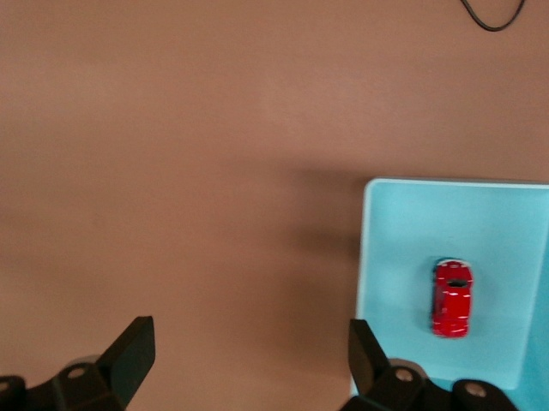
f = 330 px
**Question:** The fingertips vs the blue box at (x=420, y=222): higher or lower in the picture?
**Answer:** In the picture, the fingertips appear lower than the blue box at (x=420, y=222).

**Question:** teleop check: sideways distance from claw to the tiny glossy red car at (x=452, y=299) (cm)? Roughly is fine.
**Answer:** Roughly 24 centimeters right.

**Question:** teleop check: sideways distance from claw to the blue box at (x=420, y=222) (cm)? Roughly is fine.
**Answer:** Roughly 21 centimeters right.

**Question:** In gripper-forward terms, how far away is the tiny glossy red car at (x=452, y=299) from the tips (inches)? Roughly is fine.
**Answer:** Something like 10 inches.

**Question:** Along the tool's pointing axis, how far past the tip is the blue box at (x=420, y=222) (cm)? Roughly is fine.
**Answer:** Around 29 centimeters to go.

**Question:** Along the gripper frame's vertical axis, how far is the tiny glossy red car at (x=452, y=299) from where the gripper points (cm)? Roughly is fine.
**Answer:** It's 9 centimeters down in the gripper's frame.

